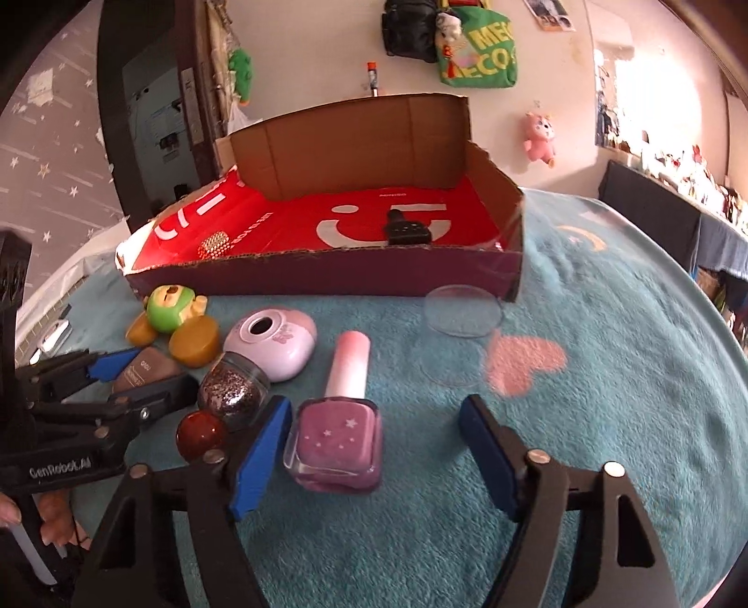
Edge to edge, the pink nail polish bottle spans 3.1 cm.
